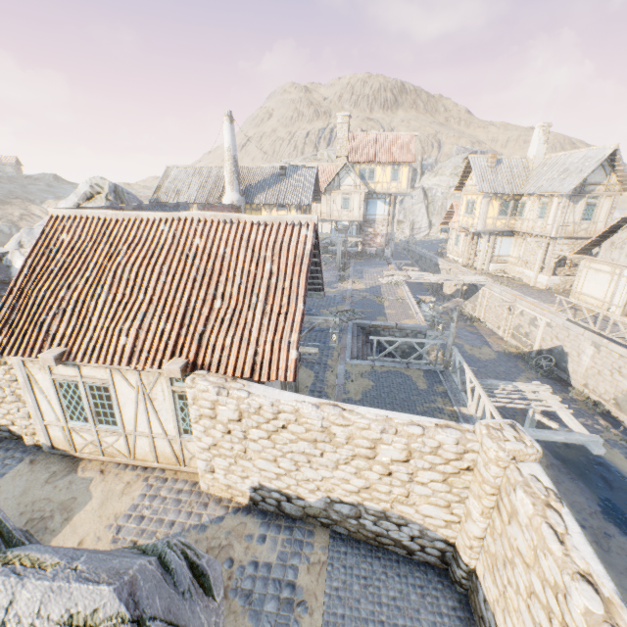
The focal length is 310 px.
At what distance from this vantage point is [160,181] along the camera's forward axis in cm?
2717

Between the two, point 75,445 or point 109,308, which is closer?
point 109,308

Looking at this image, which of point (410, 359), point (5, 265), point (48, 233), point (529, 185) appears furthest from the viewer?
point (529, 185)

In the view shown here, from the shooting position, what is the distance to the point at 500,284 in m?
25.2

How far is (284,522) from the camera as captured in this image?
6.71m

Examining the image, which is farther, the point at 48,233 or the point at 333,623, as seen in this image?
the point at 48,233

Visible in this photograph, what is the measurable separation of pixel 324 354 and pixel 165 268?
7842mm

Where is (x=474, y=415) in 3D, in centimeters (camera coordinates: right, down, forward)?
(504, 320, 980)

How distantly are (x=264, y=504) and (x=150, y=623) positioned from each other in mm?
4206

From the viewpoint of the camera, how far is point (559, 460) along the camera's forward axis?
1266cm

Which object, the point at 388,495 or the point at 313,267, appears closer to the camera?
the point at 388,495

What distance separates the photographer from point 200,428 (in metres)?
6.70

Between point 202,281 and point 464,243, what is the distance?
32362 millimetres

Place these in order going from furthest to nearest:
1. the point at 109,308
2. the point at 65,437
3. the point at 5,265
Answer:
the point at 5,265 → the point at 65,437 → the point at 109,308

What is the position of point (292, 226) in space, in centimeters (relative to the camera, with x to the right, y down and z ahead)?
(-55, -226, 816)

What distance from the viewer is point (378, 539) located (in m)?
6.23

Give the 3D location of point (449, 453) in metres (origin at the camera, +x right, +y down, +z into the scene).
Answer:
(2.19, 2.26, 5.07)

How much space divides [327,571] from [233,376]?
4074 millimetres

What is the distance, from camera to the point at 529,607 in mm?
3811

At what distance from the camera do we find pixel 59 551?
3.38m

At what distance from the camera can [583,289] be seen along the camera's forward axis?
69.2 ft

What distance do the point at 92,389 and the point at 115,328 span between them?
1545 mm

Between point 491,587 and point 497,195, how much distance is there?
93.3 ft
